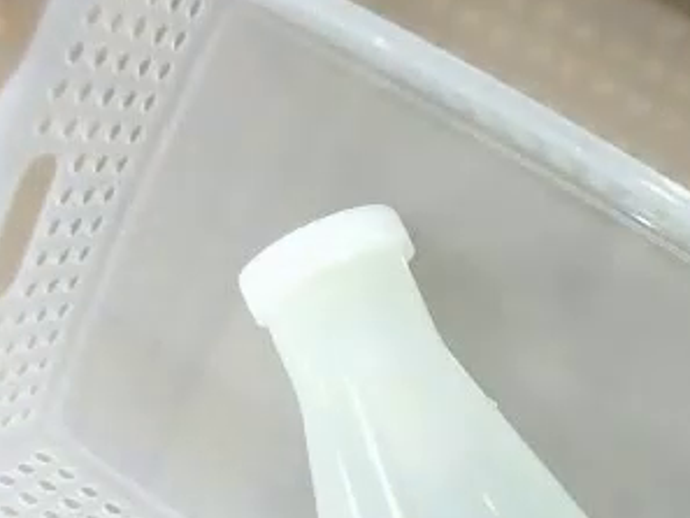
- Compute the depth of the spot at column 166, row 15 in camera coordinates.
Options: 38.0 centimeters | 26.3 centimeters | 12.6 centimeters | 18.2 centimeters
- 26.3 centimeters
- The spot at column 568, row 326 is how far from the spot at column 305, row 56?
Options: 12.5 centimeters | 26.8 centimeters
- 12.5 centimeters
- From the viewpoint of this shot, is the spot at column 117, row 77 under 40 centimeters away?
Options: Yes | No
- Yes
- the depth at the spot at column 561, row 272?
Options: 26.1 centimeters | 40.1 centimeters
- 26.1 centimeters
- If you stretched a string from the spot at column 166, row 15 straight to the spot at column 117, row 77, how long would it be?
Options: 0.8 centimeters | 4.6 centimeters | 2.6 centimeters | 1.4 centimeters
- 2.6 centimeters
